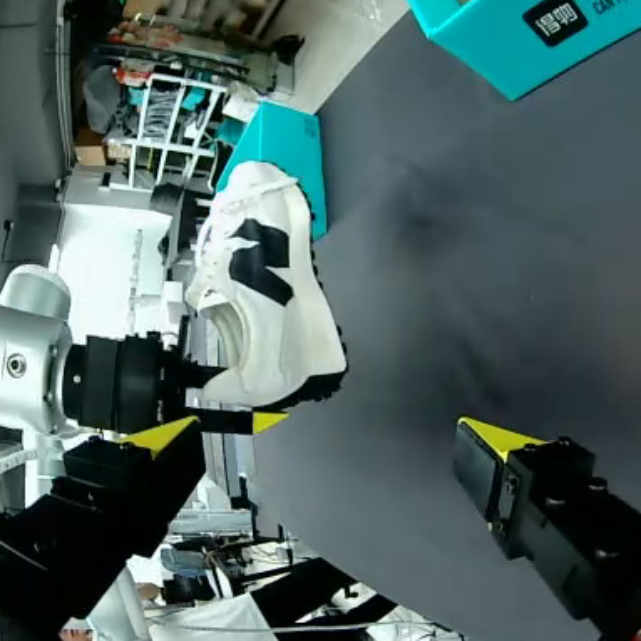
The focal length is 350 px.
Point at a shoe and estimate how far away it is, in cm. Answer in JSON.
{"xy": [255, 285], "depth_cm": 30.4}
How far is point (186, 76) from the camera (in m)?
2.685
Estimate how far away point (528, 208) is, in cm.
31.0
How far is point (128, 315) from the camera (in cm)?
365.8
